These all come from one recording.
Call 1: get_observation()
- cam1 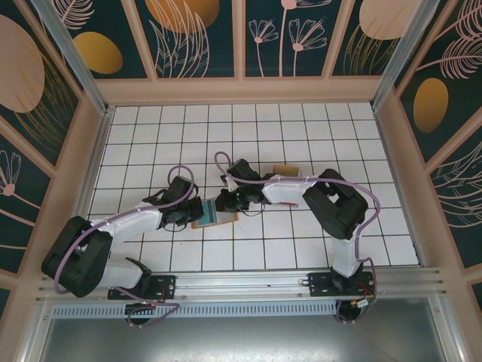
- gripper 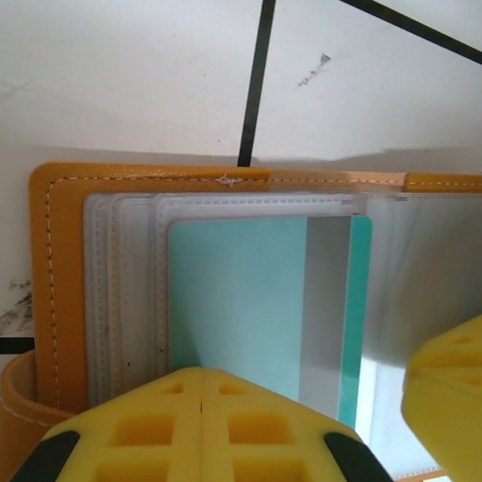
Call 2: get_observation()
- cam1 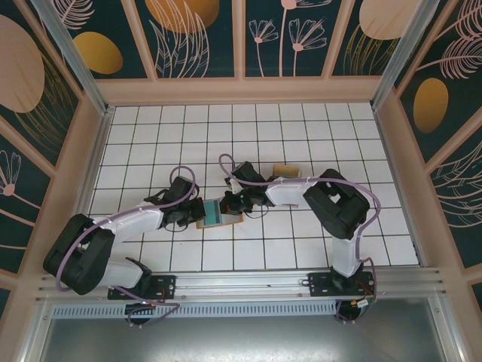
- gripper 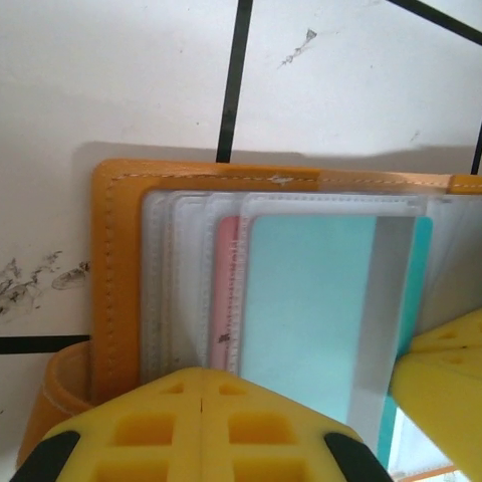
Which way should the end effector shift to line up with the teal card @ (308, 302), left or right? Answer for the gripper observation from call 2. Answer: right
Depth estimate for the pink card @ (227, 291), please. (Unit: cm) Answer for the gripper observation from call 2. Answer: 9.1
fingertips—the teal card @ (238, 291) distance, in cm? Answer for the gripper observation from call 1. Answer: 2.4
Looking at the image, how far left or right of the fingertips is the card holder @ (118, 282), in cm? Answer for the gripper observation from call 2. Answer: 1.8 to the left
